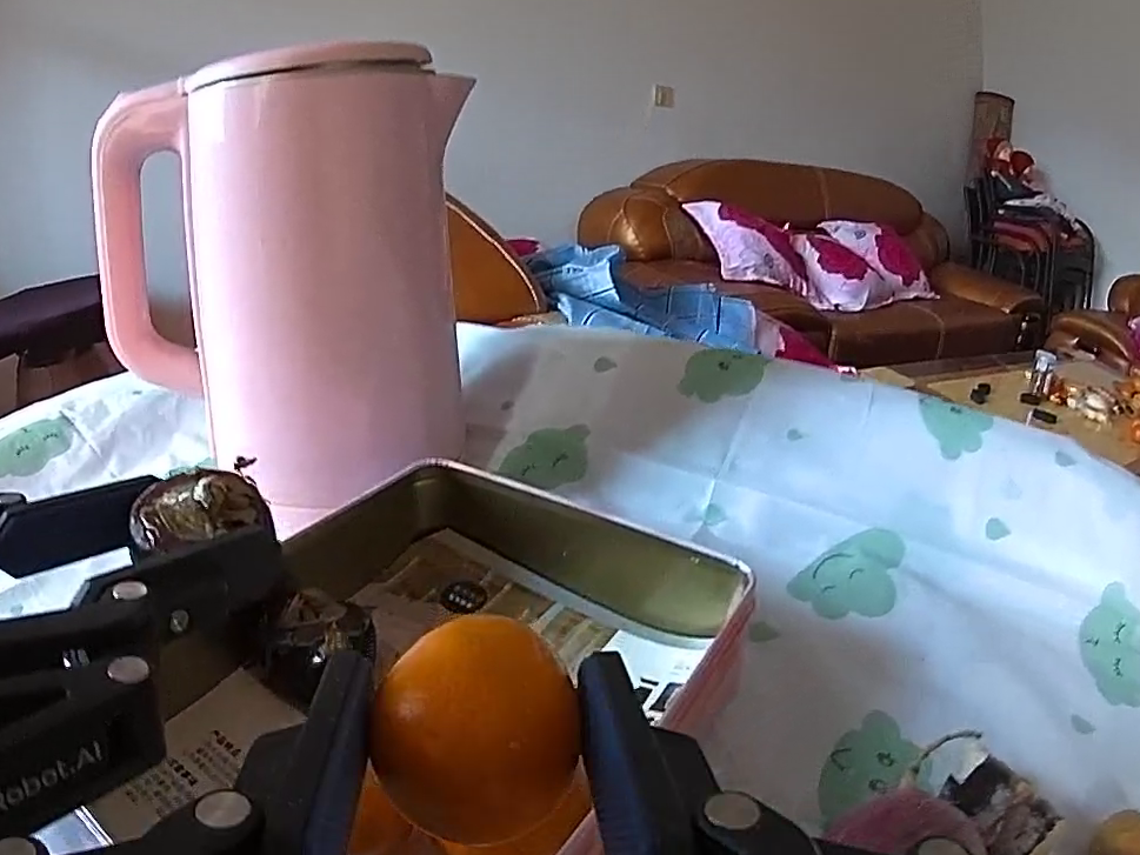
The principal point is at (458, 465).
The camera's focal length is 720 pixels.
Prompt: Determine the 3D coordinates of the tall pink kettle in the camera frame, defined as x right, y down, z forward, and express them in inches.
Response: (-2.6, -2.1, 12.8)

